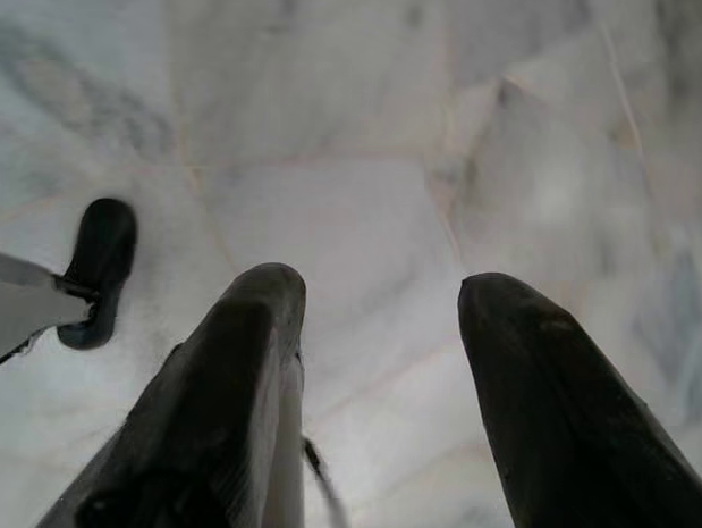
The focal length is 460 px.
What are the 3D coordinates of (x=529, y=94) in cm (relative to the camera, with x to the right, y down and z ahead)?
(25.8, -24.6, 66.1)

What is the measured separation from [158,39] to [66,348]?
422 millimetres

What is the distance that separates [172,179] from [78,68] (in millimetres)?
180

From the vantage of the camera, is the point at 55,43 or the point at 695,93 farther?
the point at 695,93

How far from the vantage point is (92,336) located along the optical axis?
0.595 metres

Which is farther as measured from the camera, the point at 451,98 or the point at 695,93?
the point at 695,93

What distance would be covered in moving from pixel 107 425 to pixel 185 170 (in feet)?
1.175

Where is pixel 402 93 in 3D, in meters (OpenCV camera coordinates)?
(0.071, -0.238, 0.637)

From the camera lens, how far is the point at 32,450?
61.5 centimetres

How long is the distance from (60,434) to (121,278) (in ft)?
0.740

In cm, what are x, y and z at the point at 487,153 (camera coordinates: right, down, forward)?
(19.5, -15.9, 65.8)

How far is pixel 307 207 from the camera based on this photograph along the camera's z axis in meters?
0.630

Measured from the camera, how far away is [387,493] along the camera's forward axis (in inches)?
26.60

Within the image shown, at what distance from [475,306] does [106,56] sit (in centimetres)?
65.8

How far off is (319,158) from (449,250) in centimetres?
22.6

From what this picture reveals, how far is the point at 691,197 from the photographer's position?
0.741m

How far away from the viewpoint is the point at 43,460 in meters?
0.618

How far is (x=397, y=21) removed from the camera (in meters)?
0.629

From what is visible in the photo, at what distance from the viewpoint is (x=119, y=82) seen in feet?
1.930

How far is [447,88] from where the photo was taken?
2.114 feet
